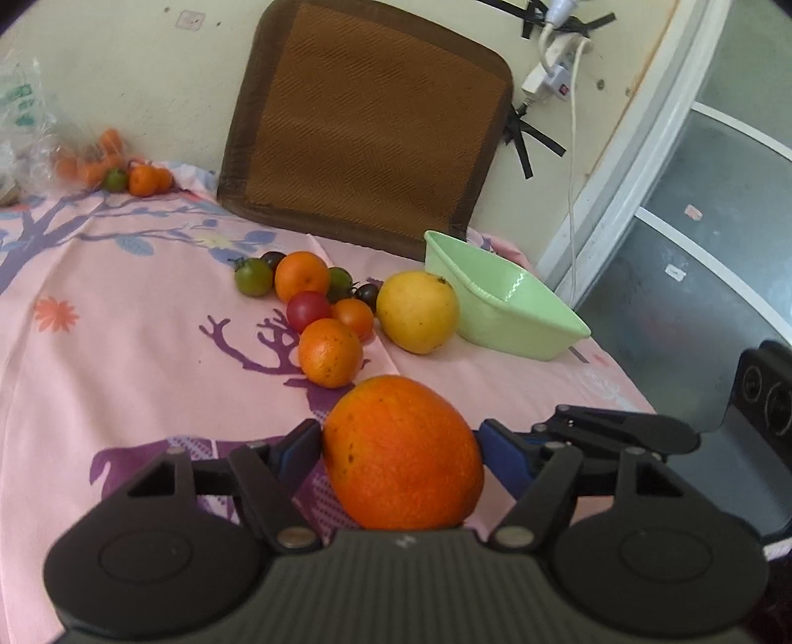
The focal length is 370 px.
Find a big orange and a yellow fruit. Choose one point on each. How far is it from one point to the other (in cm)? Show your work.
Big orange: pixel (402, 459), depth ≈ 11.4 cm
Yellow fruit: pixel (416, 302), depth ≈ 25.2 cm
Offset in the image plane ≈ 6.5 cm
Depth offset = 25.2 - 11.4 = 13.8 cm
Distance = √(offset in the image plane² + depth offset²) = √(6.5² + 13.8²) = 15.3 cm
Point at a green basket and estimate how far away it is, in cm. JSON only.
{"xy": [510, 311], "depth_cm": 29.9}
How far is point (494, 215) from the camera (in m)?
0.625
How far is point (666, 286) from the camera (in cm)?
52.4
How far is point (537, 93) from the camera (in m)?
0.449
